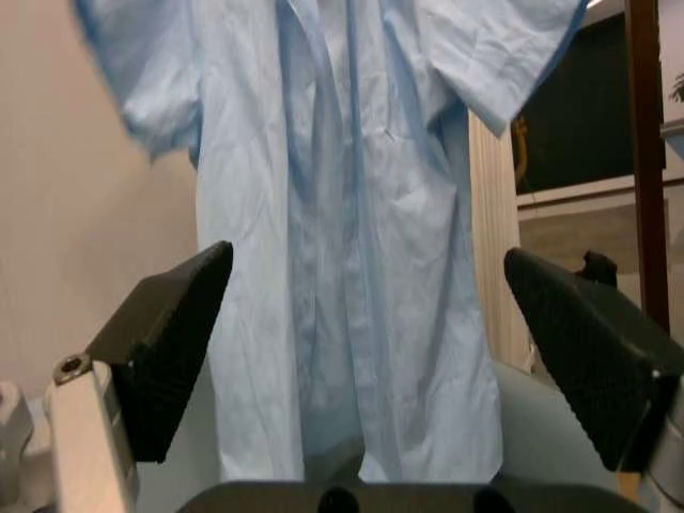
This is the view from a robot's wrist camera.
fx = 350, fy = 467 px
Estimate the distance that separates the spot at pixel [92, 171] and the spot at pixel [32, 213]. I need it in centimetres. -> 10.9 cm
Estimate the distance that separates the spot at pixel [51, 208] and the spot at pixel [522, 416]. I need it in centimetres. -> 89.2 cm
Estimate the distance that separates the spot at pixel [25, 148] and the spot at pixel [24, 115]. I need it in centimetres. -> 4.1 cm
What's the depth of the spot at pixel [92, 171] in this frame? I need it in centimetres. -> 64.9 cm
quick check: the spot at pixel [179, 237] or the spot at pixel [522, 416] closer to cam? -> the spot at pixel [522, 416]
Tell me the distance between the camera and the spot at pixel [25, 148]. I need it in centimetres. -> 57.5 cm
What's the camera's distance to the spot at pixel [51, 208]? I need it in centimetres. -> 59.8 cm
